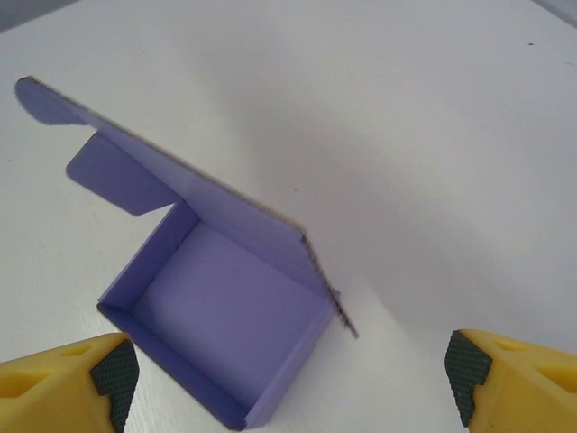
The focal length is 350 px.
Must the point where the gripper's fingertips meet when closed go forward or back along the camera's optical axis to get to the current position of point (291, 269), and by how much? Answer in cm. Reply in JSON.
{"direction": "forward", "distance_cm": 15.7}

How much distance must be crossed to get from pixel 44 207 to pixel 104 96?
0.149 meters

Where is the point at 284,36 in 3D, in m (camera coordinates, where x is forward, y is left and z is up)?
(0.421, 0.007, 0.216)

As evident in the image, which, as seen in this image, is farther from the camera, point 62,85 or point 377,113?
point 62,85

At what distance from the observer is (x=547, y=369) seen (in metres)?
0.070

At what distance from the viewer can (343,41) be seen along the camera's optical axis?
40.4cm

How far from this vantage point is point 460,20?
1.302ft

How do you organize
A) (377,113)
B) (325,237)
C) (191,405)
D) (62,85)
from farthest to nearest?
(62,85)
(377,113)
(325,237)
(191,405)

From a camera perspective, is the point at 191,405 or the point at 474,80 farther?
the point at 474,80

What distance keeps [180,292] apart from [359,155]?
0.201 metres

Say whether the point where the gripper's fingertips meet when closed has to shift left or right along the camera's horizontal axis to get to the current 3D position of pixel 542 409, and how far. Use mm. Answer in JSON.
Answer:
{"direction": "right", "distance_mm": 43}

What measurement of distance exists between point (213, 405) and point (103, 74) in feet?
1.328

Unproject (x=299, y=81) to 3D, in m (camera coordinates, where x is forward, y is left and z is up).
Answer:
(0.384, -0.010, 0.147)

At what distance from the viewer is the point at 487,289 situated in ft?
0.864

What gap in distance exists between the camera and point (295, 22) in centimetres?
43.1

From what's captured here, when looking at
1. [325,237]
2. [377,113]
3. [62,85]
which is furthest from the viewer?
[62,85]

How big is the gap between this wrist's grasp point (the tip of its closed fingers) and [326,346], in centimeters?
17.8

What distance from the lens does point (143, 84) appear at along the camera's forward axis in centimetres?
41.5

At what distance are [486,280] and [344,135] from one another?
0.581 ft

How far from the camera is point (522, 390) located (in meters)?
0.066

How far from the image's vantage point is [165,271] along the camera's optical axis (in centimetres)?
30.2

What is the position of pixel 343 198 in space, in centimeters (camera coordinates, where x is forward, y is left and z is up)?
(31.3, -4.7, 1.5)

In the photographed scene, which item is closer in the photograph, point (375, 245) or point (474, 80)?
point (375, 245)

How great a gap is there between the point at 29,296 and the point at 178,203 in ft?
0.539

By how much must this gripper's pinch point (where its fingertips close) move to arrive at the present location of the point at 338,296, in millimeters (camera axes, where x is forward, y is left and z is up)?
(177, -36, -26)

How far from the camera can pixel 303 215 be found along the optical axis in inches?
12.22

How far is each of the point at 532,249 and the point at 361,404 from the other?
0.580 feet
